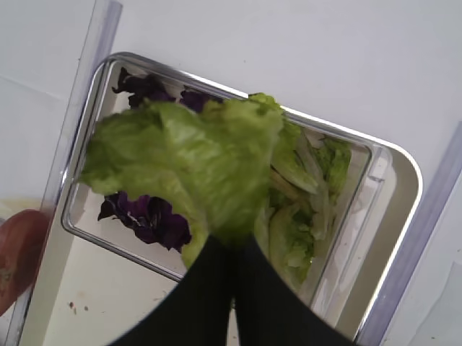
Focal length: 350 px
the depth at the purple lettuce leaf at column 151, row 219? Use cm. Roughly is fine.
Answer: 27
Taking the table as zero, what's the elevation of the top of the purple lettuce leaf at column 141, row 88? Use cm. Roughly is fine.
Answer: 3
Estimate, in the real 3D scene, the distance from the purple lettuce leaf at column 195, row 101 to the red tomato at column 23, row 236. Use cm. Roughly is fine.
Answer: 18
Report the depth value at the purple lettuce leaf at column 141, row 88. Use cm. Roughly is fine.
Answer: 27
